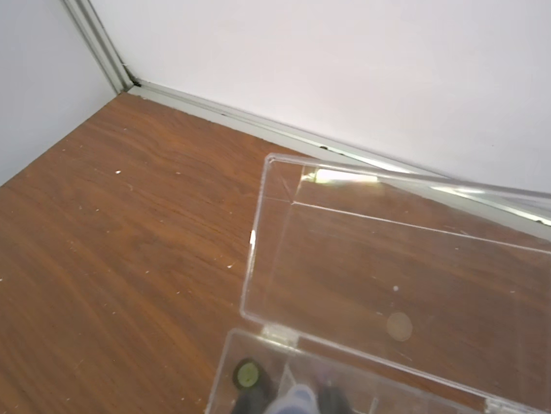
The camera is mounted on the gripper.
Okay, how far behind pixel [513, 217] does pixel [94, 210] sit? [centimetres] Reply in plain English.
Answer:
by 10.9 cm
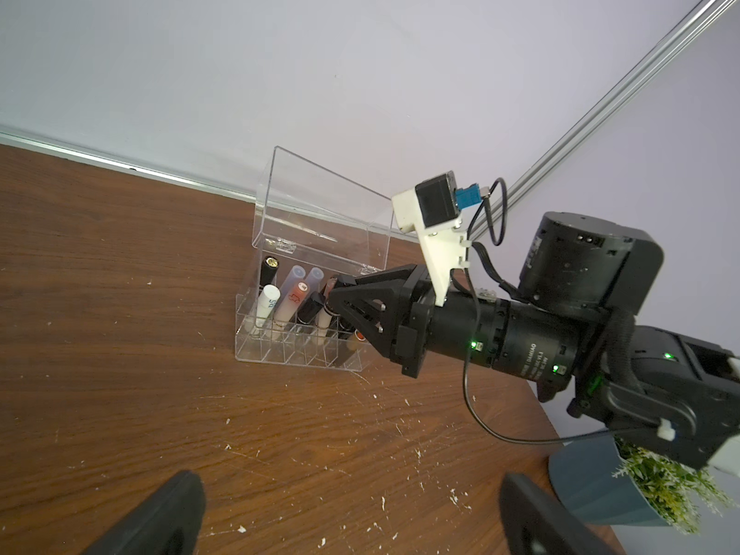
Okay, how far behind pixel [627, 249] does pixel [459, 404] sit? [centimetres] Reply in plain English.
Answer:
by 31.2 cm
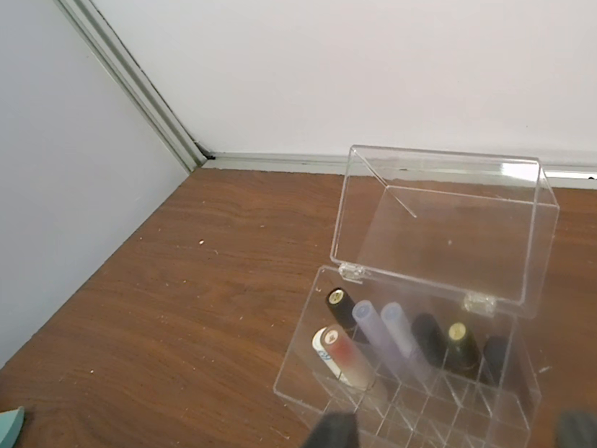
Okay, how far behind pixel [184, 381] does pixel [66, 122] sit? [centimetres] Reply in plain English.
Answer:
by 21.5 cm
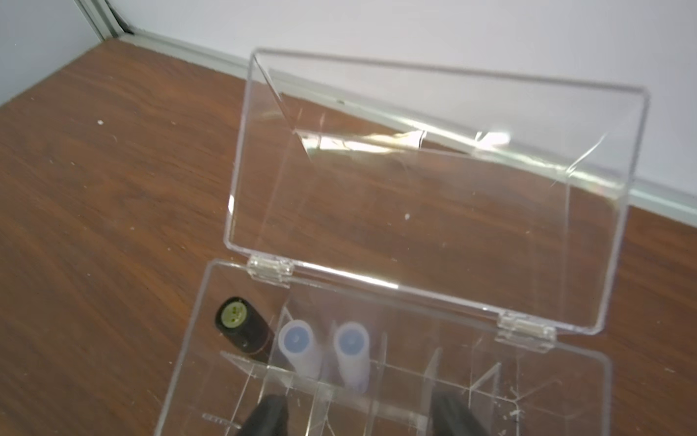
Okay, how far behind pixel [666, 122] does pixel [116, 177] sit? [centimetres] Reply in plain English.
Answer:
by 8.1 cm
